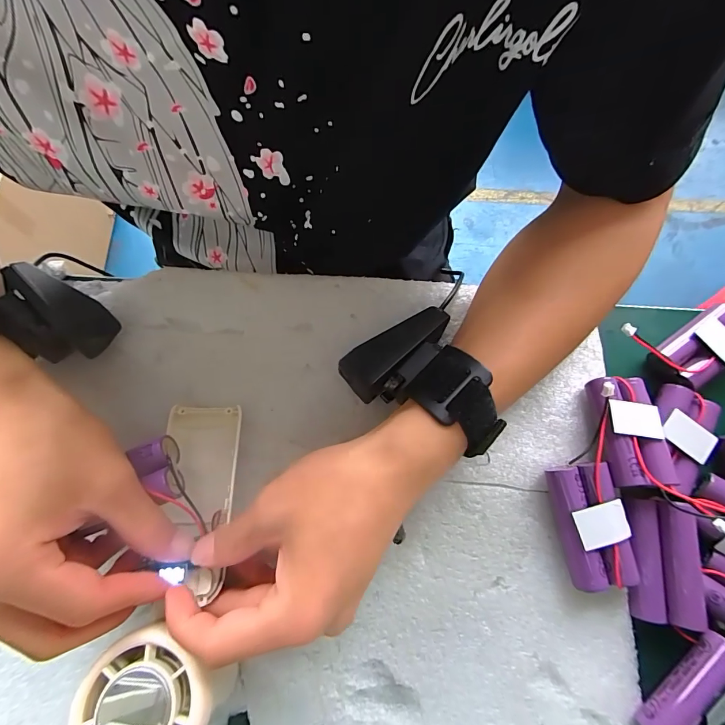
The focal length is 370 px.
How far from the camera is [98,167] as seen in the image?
19.7cm

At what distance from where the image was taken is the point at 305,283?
0.262 meters

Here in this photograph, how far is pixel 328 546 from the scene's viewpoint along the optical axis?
156 millimetres

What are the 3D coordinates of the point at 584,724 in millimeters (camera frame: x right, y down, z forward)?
(119, 194, 200)

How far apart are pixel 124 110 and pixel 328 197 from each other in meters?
0.118

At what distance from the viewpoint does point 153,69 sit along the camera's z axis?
18.0 cm

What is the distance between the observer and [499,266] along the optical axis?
244 millimetres

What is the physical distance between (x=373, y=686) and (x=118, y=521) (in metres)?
0.163

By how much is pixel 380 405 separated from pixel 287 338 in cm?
7.8

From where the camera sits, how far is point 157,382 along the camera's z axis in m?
0.242

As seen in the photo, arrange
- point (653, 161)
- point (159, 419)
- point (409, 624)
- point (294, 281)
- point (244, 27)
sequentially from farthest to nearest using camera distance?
point (294, 281) > point (159, 419) > point (409, 624) > point (653, 161) > point (244, 27)

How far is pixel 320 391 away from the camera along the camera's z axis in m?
0.246

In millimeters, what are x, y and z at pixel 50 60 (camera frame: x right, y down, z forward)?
(-143, -138, 171)

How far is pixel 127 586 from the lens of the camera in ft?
0.531

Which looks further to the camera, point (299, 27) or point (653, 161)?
point (653, 161)

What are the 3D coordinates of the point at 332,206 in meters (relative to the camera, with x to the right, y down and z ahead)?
(-0.021, -0.109, 0.260)

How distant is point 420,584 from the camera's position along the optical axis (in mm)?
219

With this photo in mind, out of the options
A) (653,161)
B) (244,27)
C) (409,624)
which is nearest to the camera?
(244,27)

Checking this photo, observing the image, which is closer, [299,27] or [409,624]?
[299,27]

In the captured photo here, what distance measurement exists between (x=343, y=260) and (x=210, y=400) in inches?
5.81

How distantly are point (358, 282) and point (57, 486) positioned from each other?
0.197 metres

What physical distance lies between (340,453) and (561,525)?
0.145 metres

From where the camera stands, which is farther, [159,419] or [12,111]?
[159,419]
